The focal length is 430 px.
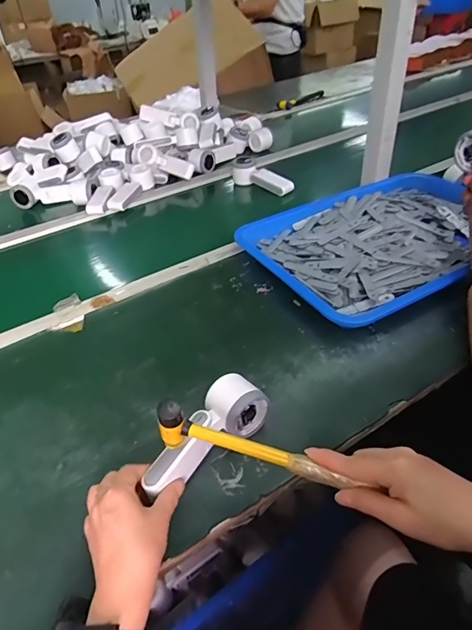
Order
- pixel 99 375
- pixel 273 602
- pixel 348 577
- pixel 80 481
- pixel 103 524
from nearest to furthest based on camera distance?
1. pixel 103 524
2. pixel 80 481
3. pixel 99 375
4. pixel 348 577
5. pixel 273 602

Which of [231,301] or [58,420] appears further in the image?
[231,301]

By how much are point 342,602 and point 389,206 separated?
69.9 centimetres

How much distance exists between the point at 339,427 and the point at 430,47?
7.309 feet

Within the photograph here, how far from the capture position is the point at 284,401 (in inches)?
20.63

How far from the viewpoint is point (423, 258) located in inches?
27.46

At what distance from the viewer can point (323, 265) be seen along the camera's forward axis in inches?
27.53

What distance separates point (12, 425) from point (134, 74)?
78.03 inches

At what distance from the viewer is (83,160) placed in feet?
3.574

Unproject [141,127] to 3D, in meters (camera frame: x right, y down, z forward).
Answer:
(-0.264, -0.515, 1.177)

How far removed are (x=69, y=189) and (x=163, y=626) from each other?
932 mm

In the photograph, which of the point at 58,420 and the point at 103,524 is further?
the point at 58,420

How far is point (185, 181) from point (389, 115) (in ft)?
1.629

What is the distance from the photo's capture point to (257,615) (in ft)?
2.776

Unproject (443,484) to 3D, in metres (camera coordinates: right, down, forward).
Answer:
(0.159, 0.131, 0.334)

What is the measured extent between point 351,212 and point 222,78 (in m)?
1.644

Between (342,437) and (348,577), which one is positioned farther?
(348,577)

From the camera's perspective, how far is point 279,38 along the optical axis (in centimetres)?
245.1

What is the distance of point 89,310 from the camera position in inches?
27.08

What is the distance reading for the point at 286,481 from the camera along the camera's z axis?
43.5cm

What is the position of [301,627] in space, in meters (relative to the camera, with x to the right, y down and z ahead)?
(0.129, 0.622, 0.838)

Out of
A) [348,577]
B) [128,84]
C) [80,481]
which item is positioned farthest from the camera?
[128,84]

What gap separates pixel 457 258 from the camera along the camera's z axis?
73.0 centimetres
